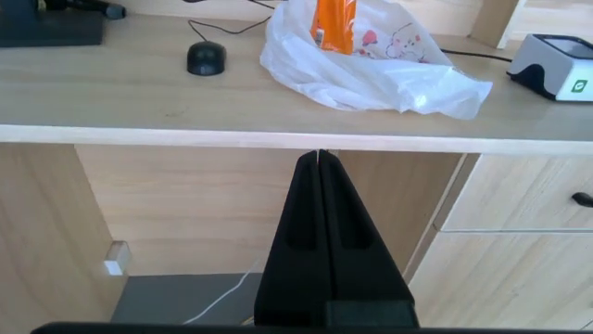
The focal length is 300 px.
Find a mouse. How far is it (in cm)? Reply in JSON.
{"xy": [207, 52], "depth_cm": 40.6}
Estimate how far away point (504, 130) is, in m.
0.31
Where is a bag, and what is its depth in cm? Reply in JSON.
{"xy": [398, 75], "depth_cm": 26.8}
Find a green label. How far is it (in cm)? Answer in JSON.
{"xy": [579, 86], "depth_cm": 38.9}
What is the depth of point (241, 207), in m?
1.00
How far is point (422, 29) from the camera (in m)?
0.46
